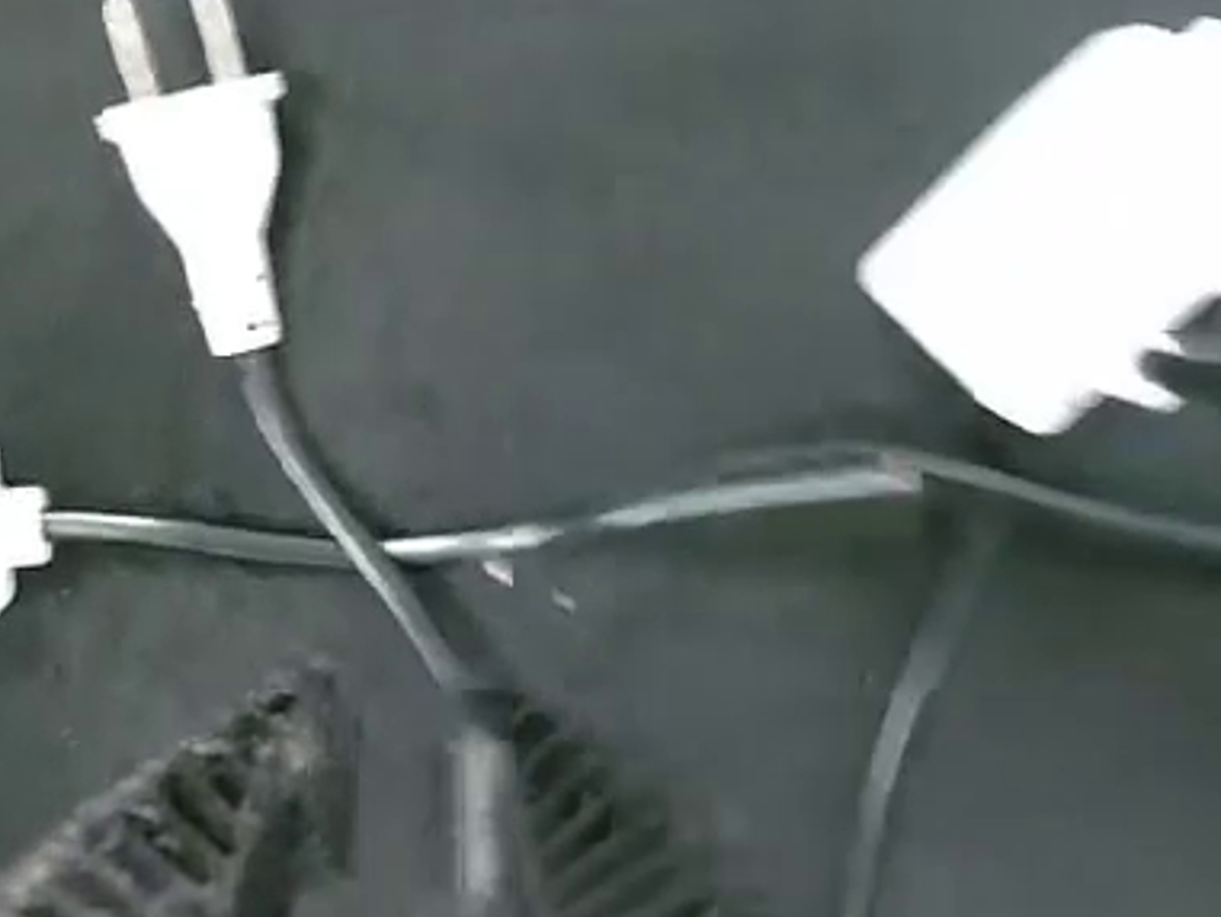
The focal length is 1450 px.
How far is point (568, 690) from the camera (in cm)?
23.1
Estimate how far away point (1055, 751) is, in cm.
22.9
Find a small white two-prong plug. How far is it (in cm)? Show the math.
Pixel: (200, 149)
Endpoints: (126, 163), (279, 165)
Size in the image = sqrt((279 - 126)^2 + (165 - 163)^2) = 153 px
Real size: about 2.3 cm
Distance from the camera = focal length * real size / size in the image = 1450 * 2.3 / 153 = 21.8 cm
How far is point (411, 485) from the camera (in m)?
0.226
